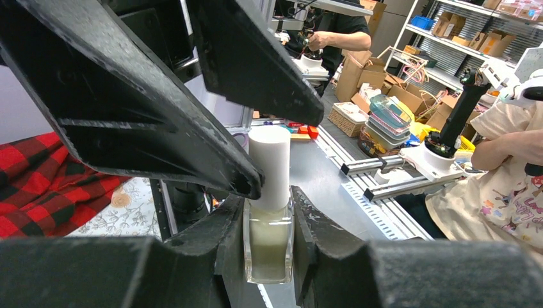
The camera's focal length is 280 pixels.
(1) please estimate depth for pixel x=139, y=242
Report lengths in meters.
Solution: About 0.036 meters
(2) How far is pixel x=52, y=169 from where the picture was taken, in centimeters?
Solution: About 55.1 centimeters
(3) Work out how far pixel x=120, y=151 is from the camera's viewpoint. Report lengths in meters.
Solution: About 0.119 meters
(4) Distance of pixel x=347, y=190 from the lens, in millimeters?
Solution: About 775 millimeters
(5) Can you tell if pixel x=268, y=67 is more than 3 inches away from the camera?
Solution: Yes
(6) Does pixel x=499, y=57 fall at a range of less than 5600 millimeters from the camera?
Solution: Yes
